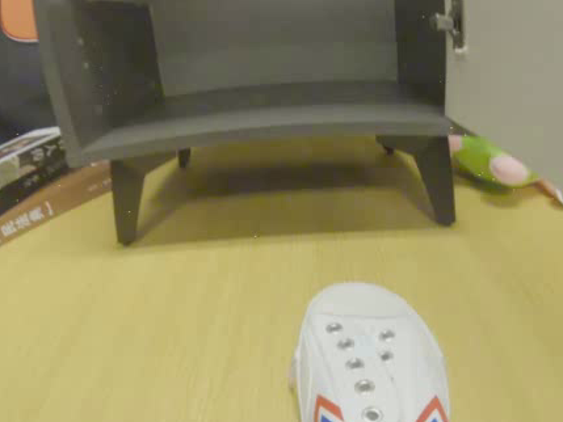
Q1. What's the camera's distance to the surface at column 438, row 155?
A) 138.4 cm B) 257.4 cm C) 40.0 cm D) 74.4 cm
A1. C

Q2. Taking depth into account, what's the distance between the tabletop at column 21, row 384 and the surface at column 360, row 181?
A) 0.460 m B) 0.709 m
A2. A

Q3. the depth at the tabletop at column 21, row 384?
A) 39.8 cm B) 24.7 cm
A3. B

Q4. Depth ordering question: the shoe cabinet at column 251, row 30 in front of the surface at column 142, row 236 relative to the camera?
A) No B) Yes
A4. A

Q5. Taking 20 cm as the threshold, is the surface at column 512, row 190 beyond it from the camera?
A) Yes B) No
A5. A

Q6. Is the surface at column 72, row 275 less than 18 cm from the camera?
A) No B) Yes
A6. A

